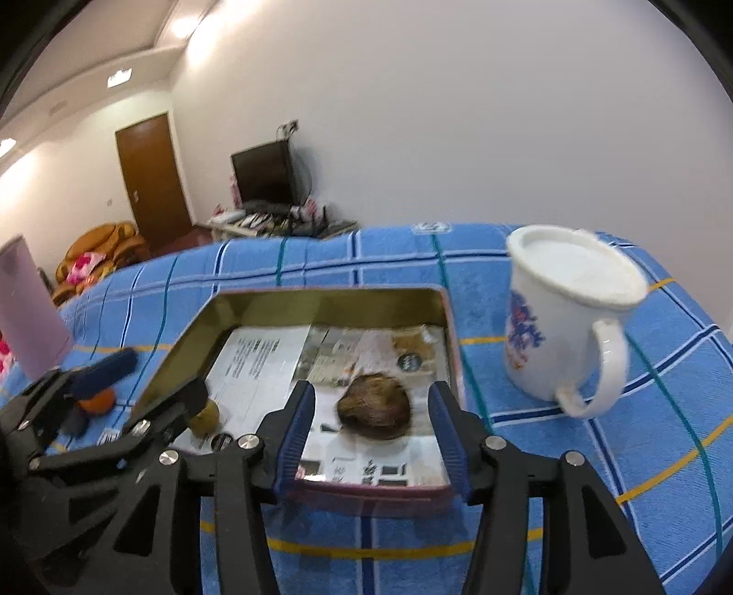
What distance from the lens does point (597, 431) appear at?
13.3 centimetres

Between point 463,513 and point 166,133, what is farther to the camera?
point 166,133

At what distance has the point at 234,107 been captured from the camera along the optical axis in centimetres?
166.4

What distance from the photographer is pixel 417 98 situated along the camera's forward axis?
36.01 inches

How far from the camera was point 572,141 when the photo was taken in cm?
63.3

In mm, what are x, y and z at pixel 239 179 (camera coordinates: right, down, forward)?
(-1009, -1059, 1825)

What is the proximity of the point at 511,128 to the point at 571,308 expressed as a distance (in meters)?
1.03

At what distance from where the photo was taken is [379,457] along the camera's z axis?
0.487 ft

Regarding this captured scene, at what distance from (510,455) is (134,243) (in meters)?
3.60

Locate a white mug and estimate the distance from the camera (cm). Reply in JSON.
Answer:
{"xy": [567, 315], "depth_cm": 11.9}

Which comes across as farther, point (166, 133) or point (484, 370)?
point (166, 133)

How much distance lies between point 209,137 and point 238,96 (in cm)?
86.2

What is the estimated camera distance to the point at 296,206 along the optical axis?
5.161ft

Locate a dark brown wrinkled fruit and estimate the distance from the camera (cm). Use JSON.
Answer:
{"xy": [373, 405], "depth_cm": 15.0}

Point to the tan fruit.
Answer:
(205, 413)

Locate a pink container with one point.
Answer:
(27, 321)

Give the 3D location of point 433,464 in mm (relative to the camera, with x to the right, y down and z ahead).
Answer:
(36, 84, 140)

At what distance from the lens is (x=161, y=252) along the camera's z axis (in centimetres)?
313.8

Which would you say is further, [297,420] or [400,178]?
[400,178]

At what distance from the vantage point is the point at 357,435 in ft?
0.53

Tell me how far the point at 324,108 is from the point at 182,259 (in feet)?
4.63

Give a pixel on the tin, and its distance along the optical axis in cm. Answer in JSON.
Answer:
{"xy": [321, 302], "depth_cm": 22.8}
